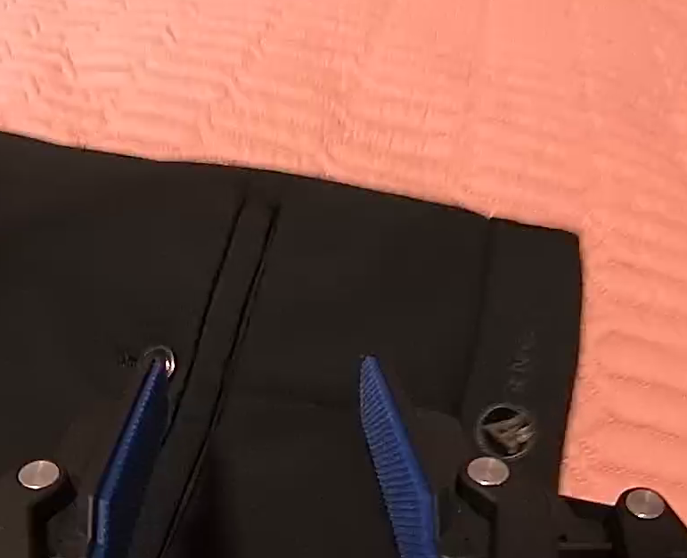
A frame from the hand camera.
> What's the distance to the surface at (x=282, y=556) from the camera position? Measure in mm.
133 mm.
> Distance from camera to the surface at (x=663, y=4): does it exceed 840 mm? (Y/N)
N.
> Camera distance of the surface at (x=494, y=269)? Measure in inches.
6.8 in.
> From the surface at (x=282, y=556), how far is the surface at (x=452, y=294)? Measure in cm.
9.2 cm.
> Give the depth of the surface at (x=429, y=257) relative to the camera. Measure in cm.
17.7 cm.
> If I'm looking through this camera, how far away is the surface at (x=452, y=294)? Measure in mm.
170 mm.
